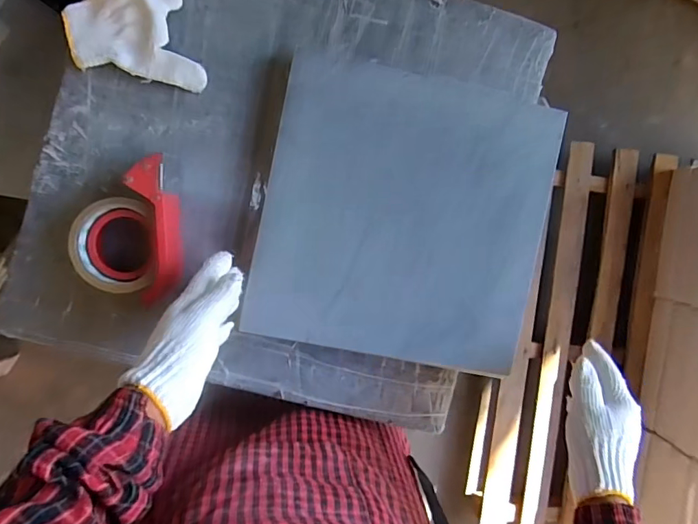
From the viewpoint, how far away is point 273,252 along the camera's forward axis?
49.8 cm

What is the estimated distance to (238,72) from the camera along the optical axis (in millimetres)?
509

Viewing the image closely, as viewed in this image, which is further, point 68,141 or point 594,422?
point 68,141

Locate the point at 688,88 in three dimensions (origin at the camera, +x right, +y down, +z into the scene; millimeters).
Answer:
(936, -477, 1203)

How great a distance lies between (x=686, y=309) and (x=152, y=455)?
3.772 ft

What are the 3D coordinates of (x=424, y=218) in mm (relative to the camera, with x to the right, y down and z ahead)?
(84, -48, 506)

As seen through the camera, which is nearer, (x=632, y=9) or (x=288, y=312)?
(x=288, y=312)

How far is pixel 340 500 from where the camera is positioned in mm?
399

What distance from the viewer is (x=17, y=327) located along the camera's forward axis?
520 millimetres

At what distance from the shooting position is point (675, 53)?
1.179m

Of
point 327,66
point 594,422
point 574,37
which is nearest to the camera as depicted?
point 594,422

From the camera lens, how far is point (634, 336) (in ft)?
3.645

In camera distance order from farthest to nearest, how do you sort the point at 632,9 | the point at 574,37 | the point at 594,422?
the point at 632,9, the point at 574,37, the point at 594,422

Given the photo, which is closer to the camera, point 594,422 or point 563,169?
point 594,422

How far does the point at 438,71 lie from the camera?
52.2 centimetres

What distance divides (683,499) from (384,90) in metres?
1.057

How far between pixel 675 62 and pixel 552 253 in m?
0.658

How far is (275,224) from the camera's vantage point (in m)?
0.495

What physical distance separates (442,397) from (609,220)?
816 mm

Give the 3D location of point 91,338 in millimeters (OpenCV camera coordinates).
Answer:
(-279, 82, 532)

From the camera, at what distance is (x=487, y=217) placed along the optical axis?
510mm

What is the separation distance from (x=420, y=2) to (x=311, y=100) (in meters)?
0.177

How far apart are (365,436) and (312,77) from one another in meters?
0.398
